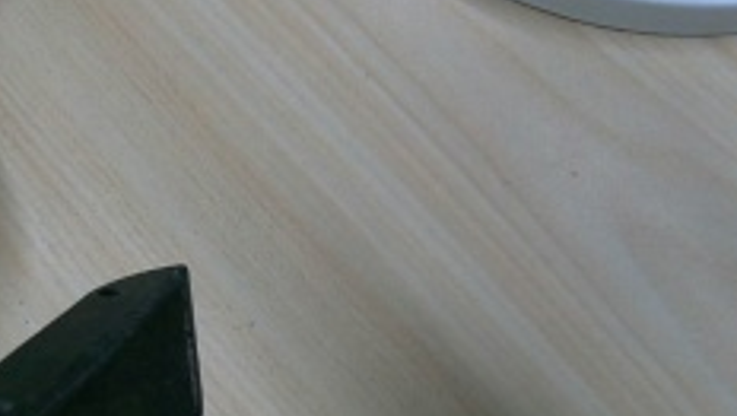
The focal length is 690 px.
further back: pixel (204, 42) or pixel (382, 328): pixel (204, 42)
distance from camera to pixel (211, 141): 169 mm
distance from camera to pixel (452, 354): 150 mm
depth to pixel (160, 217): 164 mm
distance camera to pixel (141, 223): 165 mm
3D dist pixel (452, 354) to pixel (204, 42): 96 mm
